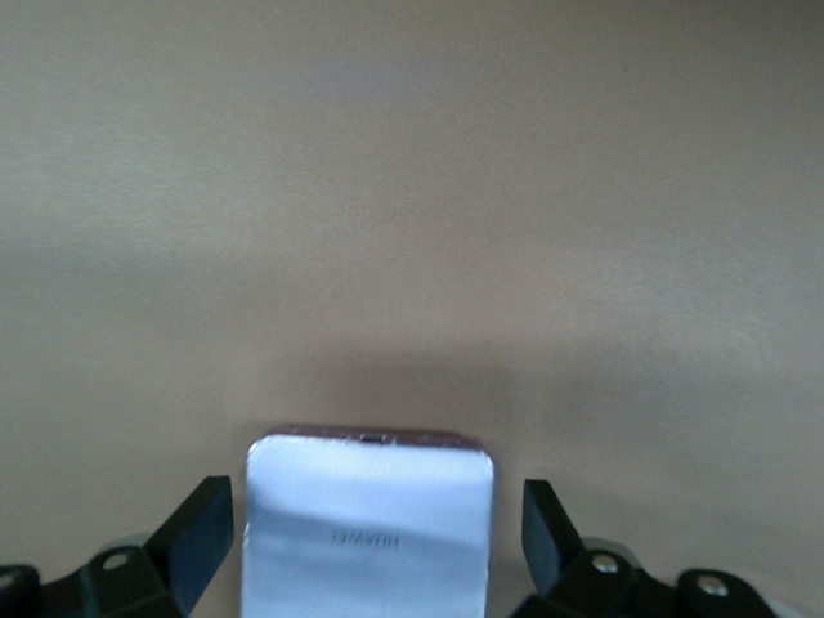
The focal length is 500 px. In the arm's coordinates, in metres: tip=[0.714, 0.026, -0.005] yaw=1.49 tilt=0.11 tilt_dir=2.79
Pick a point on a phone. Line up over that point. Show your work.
Phone: pixel (370, 528)
Going straight down, the gripper lands at: (382, 492)
Gap right in the image ≈ -0.003 m
Gap up in the image ≈ -0.007 m
Image right, in the arm's axes = (cos(yaw), sin(yaw)) = (cos(1.49), sin(1.49)) = (0.081, 0.997)
Image up, in the arm's axes = (-sin(yaw), cos(yaw)) = (-0.997, 0.081)
Move = gap right × image right + gap up × image up = -0.003 × (0.081, 0.997) + (-0.007) × (-0.997, 0.081) = (0.007, -0.004) m
Goal = tip + move = (0.714, 0.026) + (0.007, -0.004) = (0.721, 0.022) m
Distance to move = √(0.007² + (-0.004)²) = 0.008 m
Already lined up (within 0.02 m)? 0.008 < 0.02, so yes
